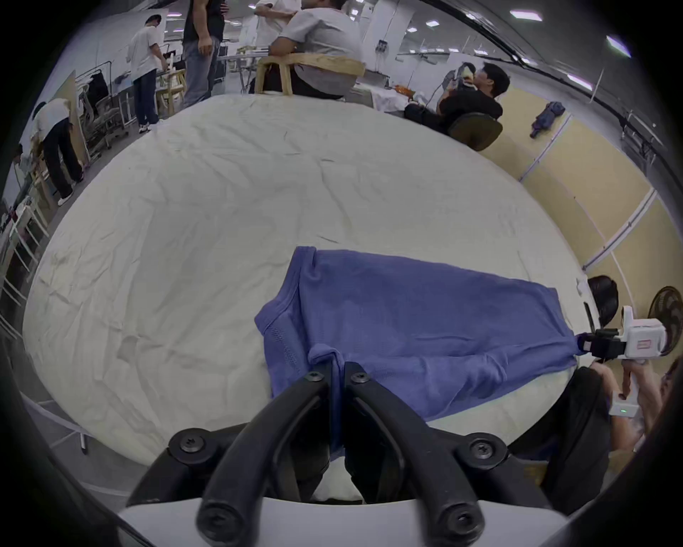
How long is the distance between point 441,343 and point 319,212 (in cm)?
20.4

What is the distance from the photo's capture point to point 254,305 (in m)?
0.17

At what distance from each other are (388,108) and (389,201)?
1.82 m

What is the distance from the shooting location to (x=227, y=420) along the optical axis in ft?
0.37

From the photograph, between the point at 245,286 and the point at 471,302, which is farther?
the point at 471,302

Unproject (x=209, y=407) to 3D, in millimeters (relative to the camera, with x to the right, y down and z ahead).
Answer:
(-102, 103, 113)

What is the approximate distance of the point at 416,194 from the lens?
0.33 m

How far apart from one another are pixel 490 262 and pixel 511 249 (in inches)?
5.00

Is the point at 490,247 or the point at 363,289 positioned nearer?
the point at 363,289

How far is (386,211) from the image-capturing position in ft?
0.90

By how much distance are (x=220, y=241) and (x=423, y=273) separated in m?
0.22

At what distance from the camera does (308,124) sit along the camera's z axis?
0.41 m

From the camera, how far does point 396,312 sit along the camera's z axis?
17.9 cm

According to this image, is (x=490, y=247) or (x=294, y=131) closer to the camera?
(x=490, y=247)

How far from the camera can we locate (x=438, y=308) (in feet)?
0.64

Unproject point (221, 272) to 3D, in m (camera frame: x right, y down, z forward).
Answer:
(-0.116, -0.002, 0.173)

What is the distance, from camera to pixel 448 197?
359 mm

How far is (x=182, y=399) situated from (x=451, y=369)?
22.7 cm

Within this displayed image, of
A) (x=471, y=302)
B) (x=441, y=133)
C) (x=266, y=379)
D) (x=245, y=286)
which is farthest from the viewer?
(x=441, y=133)

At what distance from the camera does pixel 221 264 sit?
0.579ft

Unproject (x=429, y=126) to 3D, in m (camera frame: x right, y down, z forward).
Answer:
(0.700, -1.179, 1.238)

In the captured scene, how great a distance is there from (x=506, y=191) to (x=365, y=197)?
717mm

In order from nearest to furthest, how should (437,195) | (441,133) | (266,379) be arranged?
1. (266,379)
2. (437,195)
3. (441,133)
